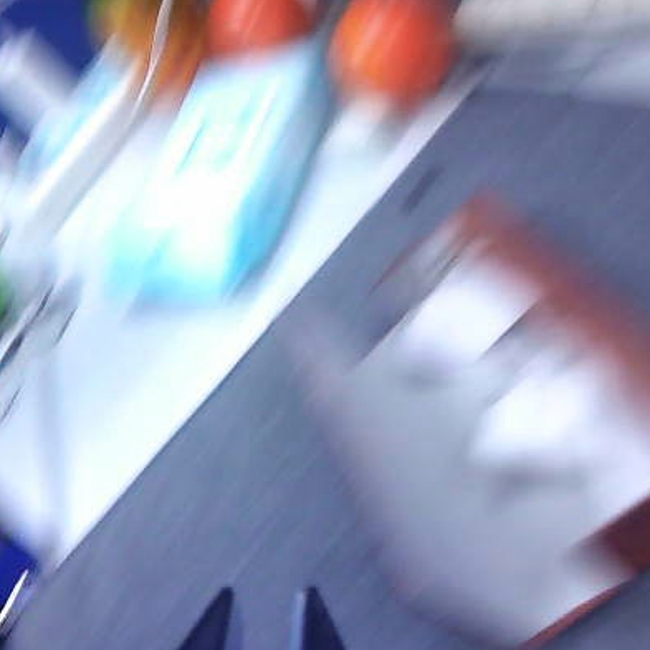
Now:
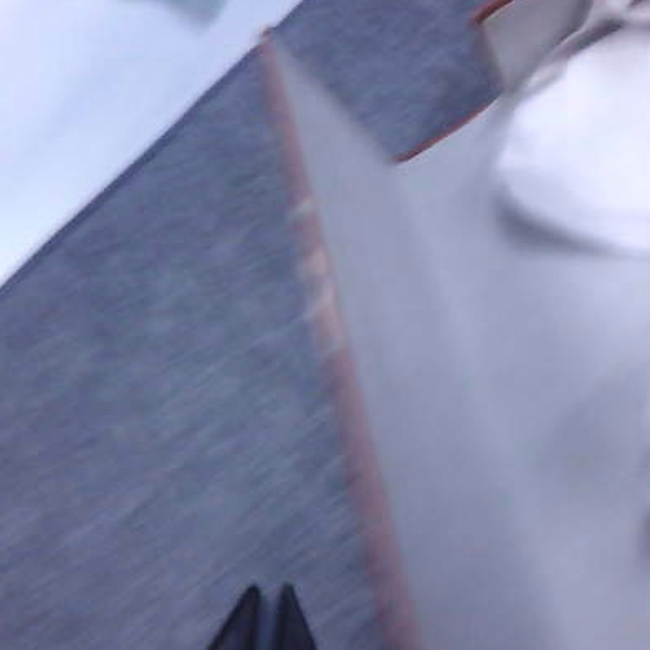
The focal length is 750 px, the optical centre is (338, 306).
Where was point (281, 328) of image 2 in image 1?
[309, 455]
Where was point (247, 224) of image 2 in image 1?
[282, 407]
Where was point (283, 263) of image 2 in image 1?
[305, 422]
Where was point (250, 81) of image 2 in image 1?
[275, 335]
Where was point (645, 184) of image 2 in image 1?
[469, 333]
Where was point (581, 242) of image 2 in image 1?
[449, 368]
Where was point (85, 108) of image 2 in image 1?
[174, 377]
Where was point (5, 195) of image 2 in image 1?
[127, 439]
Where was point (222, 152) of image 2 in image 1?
[263, 374]
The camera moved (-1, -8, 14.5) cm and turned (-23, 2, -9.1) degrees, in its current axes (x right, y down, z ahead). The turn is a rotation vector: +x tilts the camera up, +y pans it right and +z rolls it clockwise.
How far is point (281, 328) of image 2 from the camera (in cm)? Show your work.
Same point in image 1: (309, 455)
Lens distortion: small
Corrected for the turn = (309, 455) rotated by (23, -2, 9.1) degrees = (283, 142)
Disparity in y = 142 - 328 = -186 px
Pixels from centre = 142 - 306 = -164 px
Depth = (focal length × move down - pixels from centre × move ahead) / disparity = (750 × (-8) - (-164) × 14.5) / (-186) = (-6000 - (-2378)) / (-186) = -3622 / (-186) = 19.5 cm
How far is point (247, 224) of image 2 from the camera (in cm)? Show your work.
Same point in image 1: (282, 407)
Lens distortion: small
Corrected for the turn = (282, 407) rotated by (23, -2, 9.1) degrees = (262, 89)
Disparity in y = 89 - 224 = -135 px
Pixels from centre = 89 - 306 = -217 px
Depth = (focal length × move down - pixels from centre × move ahead) / disparity = (750 × (-8) - (-217) × 14.5) / (-135) = (-6000 - (-3146.5)) / (-135) = -2853.5 / (-135) = 21.1 cm
